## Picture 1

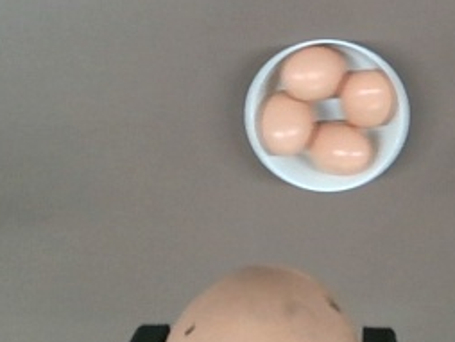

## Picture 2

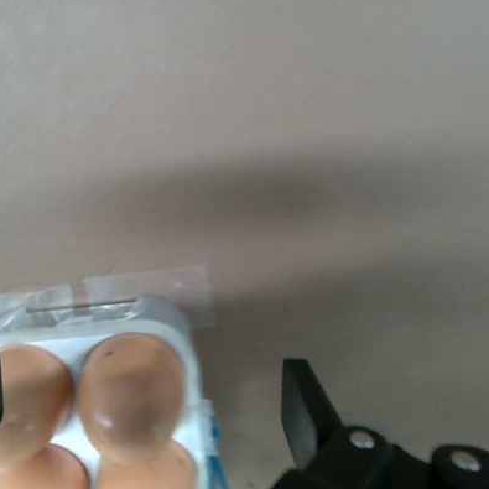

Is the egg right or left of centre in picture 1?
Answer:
Right
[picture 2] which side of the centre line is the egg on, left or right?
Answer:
Left
